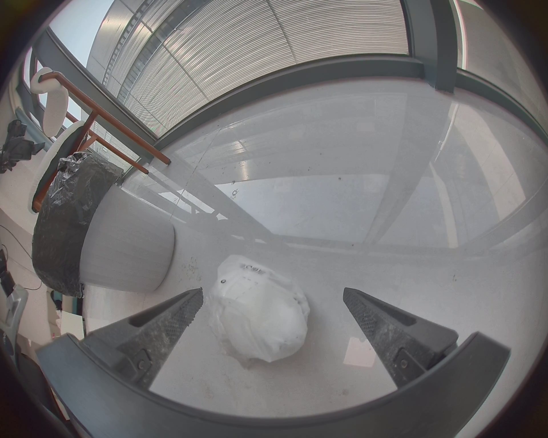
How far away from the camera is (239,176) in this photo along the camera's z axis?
0.266 m

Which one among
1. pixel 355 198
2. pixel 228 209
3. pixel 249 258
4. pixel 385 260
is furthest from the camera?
pixel 228 209

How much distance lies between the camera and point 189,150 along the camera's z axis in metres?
0.474

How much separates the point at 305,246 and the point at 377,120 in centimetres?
24.7

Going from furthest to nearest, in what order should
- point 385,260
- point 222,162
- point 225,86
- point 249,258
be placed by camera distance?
point 225,86, point 222,162, point 249,258, point 385,260

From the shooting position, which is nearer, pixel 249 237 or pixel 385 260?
pixel 385 260

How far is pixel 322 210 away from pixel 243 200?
0.126 meters

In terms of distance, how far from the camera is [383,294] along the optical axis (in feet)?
0.361

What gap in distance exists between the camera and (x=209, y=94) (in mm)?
502

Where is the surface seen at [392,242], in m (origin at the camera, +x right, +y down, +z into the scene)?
(0.121, 0.023, 0.124)

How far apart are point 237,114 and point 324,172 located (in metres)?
0.417

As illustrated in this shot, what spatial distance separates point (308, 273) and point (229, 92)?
679 mm

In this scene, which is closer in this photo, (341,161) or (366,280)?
(366,280)

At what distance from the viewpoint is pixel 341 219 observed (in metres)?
0.157

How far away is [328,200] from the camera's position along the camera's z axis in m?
0.173

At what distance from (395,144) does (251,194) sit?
0.235 m

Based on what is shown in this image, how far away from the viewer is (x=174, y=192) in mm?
377

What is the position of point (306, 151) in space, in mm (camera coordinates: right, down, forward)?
(53, -110, 223)

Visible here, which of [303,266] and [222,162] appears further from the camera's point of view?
[222,162]

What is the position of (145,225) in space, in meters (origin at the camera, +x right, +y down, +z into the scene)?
(-0.237, 0.011, 0.222)

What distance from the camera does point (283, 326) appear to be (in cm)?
9.3

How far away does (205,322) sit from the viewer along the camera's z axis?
17.5 centimetres

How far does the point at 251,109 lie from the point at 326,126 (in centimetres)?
29.6
